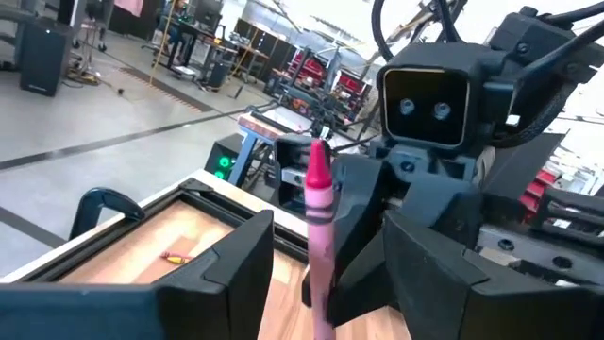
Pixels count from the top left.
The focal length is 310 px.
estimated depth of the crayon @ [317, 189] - 9 cm
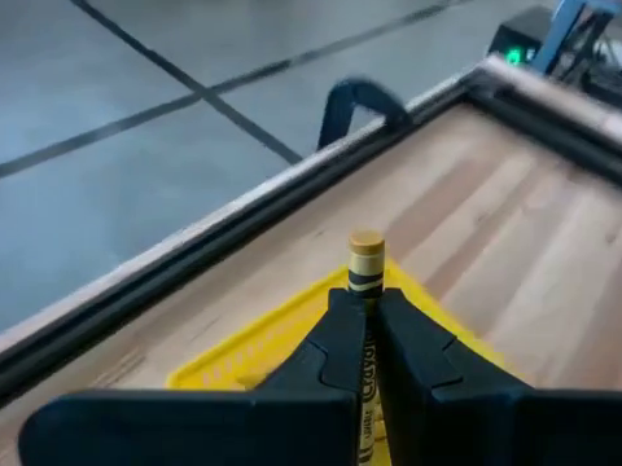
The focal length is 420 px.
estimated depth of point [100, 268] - 133 cm
